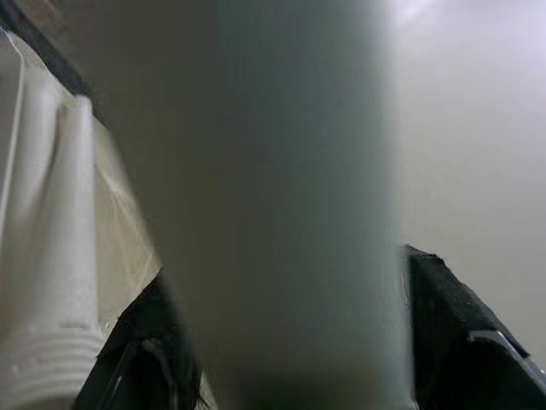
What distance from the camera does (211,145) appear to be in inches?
2.26

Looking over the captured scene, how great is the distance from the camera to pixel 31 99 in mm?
360

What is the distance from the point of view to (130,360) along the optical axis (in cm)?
5.9

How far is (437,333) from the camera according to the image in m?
0.066

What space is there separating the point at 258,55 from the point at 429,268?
0.179ft

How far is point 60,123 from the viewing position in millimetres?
353

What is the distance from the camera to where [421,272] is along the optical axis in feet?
0.240

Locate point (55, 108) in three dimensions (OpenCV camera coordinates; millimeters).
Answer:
(-238, -106, 376)

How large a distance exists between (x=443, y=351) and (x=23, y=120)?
15.38 inches

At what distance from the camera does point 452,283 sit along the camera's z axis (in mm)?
69

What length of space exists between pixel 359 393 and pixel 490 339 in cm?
2.4

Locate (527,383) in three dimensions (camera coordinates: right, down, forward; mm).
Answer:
(47, 33, 65)

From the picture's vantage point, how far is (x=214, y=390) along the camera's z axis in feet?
0.230

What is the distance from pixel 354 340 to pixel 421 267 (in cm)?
2.4

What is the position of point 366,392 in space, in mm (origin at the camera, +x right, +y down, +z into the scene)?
(16, 33, 62)

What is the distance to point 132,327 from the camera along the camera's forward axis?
64 millimetres
